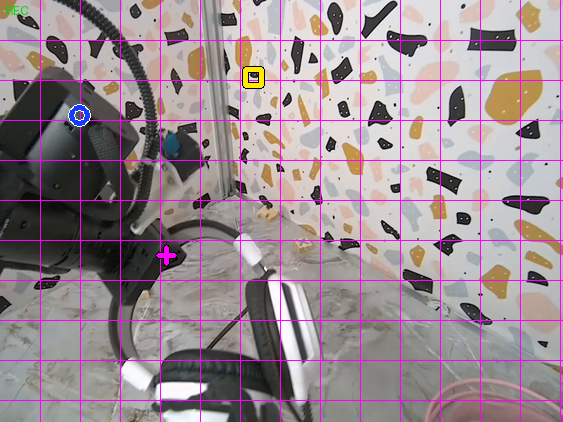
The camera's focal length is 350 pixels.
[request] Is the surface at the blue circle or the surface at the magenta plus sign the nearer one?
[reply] The surface at the blue circle.
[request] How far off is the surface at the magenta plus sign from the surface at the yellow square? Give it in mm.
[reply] About 551 millimetres.
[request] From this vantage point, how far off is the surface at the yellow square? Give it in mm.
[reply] About 756 millimetres.
